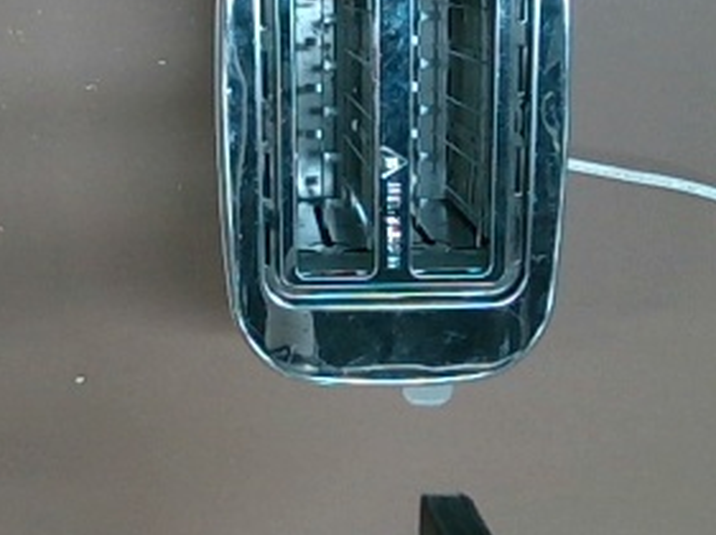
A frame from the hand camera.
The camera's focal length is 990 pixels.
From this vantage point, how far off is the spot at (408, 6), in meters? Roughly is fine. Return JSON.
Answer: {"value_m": 0.43}
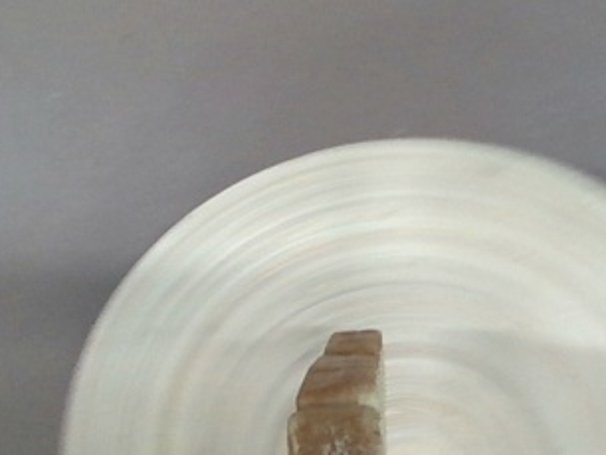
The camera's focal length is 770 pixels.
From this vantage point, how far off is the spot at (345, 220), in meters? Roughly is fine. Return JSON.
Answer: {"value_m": 0.31}
